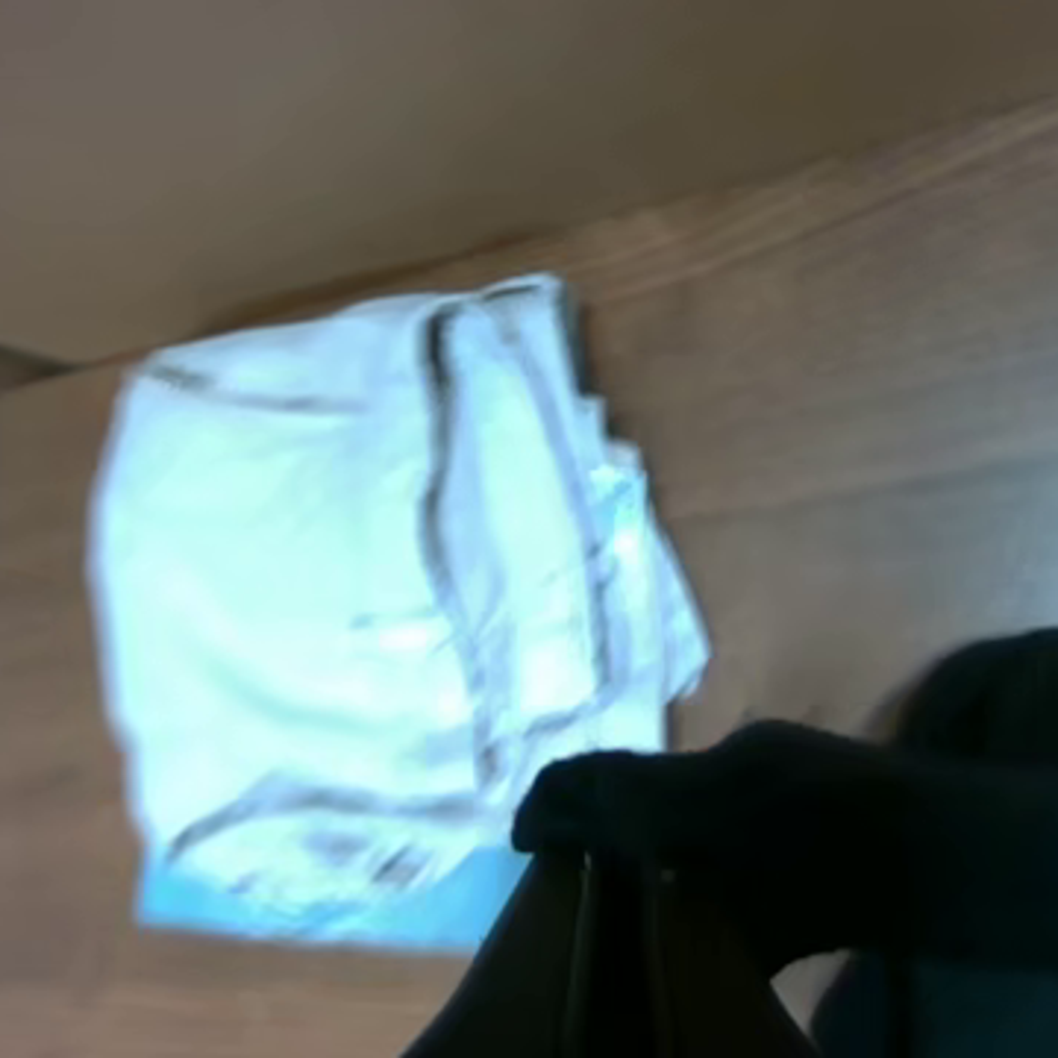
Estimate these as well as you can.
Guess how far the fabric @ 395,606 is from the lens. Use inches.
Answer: 16.3 in.
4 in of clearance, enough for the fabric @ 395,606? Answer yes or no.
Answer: No.
